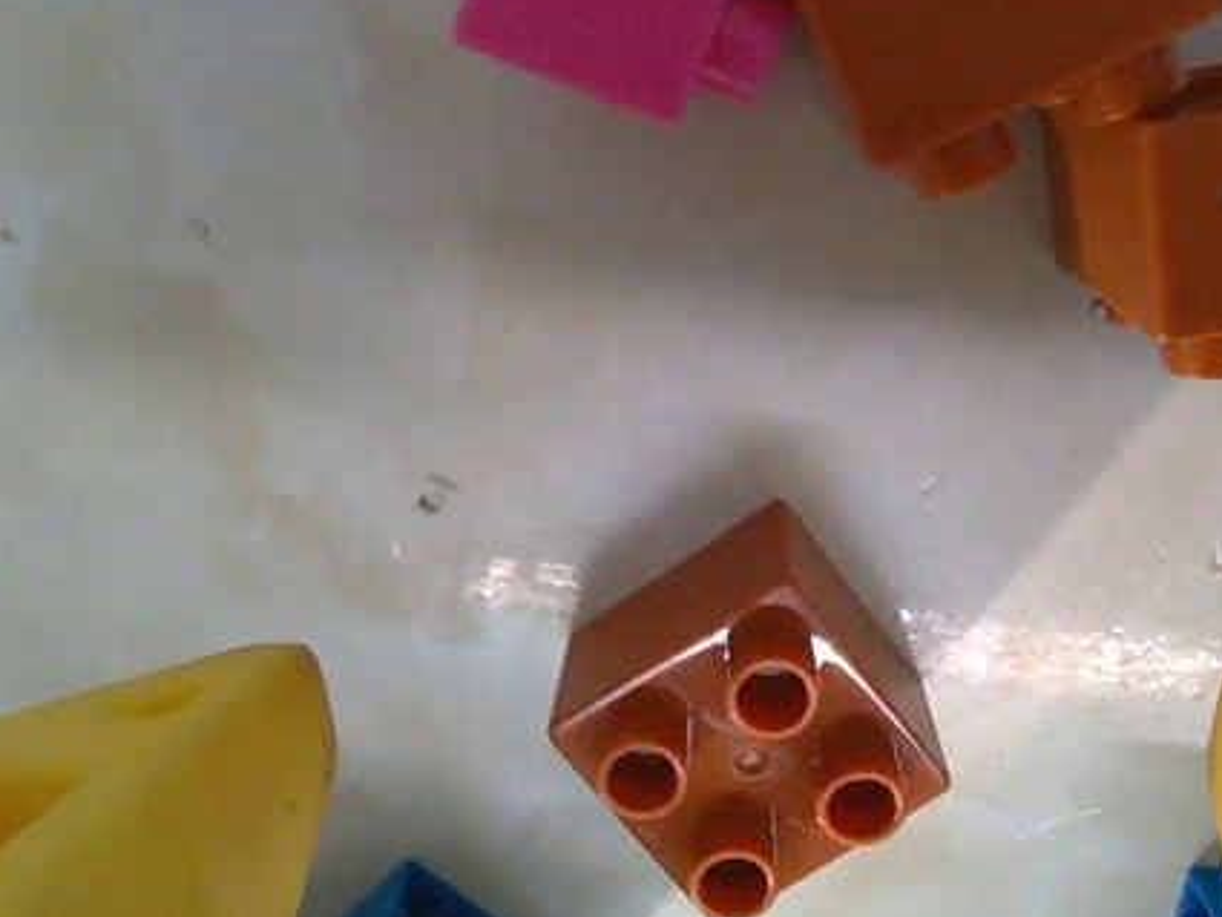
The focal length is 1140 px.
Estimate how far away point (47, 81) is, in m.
0.12
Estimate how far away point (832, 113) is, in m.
0.12
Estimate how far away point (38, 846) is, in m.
0.06
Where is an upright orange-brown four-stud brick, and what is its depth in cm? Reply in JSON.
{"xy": [751, 734], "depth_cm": 11.2}
